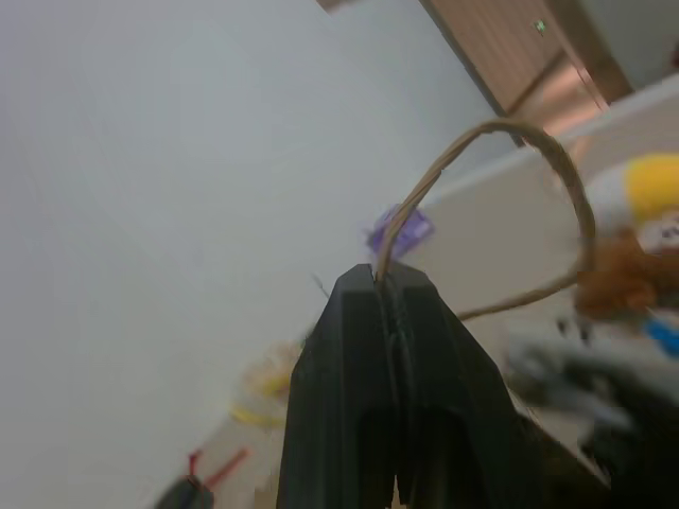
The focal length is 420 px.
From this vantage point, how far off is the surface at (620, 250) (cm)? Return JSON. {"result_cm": 32.8}
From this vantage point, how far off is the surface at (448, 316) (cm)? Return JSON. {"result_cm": 7.2}
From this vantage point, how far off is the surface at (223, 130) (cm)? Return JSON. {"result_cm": 83.3}
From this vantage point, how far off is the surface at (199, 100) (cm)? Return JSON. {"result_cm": 82.4}
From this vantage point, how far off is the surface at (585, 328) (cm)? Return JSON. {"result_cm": 33.1}
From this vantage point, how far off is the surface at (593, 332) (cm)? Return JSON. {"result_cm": 32.1}
